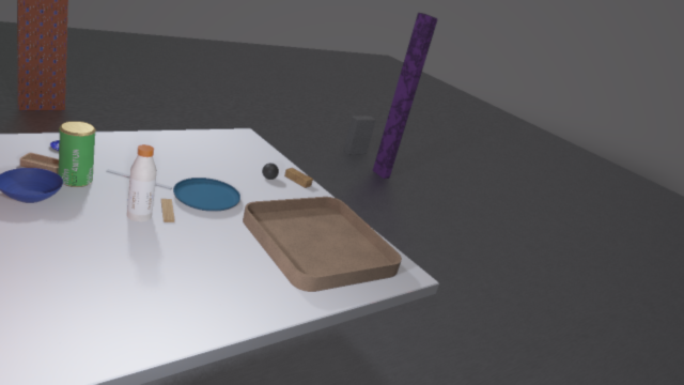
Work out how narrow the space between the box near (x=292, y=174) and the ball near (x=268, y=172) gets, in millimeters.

28

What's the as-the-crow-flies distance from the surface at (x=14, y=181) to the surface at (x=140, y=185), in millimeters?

258

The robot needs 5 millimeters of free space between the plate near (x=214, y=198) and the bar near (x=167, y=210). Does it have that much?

Yep

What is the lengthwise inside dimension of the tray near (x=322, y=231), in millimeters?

274

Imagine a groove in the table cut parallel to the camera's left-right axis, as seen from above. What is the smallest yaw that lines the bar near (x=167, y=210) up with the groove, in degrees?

71

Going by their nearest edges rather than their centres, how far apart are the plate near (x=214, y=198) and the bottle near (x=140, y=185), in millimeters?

70

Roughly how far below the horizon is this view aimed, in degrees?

25

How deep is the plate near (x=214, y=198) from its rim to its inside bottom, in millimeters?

11

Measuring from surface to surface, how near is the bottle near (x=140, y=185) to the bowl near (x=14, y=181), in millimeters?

125

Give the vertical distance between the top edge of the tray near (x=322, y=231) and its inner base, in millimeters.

28

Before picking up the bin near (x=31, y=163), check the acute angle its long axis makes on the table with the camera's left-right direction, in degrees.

3

